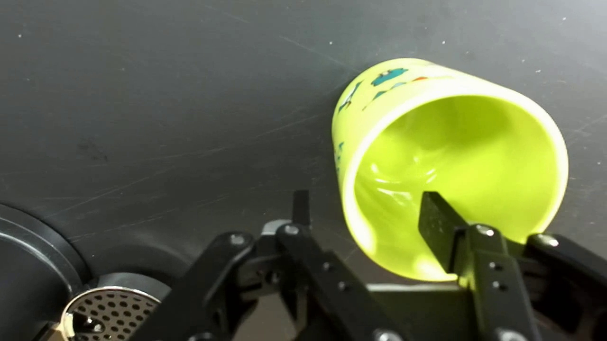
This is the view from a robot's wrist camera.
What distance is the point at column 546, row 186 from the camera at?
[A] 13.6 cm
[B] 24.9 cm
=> [A] 13.6 cm
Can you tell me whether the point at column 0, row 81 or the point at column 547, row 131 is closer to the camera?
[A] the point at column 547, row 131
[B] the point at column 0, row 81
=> [A] the point at column 547, row 131
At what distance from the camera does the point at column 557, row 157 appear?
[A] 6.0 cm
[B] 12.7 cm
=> [B] 12.7 cm
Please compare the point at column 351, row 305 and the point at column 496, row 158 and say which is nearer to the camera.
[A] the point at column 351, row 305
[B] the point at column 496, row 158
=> [A] the point at column 351, row 305
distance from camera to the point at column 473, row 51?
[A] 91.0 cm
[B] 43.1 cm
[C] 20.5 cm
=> [C] 20.5 cm
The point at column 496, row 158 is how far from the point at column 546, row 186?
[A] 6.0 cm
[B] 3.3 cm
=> [B] 3.3 cm
